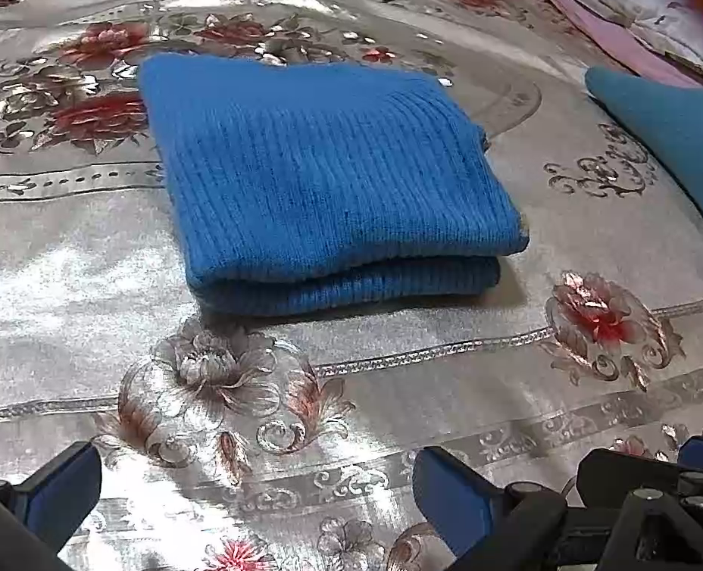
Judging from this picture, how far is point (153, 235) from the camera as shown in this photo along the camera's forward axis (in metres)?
0.281

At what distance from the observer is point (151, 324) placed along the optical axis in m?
0.244

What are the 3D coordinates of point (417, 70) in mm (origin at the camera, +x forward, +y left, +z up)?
(506, -68, 203)

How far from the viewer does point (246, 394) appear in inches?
8.95

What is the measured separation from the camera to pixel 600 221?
354mm

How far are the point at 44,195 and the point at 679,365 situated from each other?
0.381 meters

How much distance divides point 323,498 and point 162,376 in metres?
0.085

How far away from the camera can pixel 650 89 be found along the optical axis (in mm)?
472

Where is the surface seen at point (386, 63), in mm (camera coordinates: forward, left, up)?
(513, -39, 213)

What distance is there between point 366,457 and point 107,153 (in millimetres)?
252

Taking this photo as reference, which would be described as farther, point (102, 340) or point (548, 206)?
point (548, 206)

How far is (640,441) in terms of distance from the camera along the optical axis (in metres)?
0.241

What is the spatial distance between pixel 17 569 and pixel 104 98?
41.4cm

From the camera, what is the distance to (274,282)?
0.812ft

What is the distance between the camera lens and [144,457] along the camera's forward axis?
200mm

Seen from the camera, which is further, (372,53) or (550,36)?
(550,36)

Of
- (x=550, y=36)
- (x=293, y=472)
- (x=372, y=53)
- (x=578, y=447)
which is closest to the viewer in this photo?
(x=293, y=472)
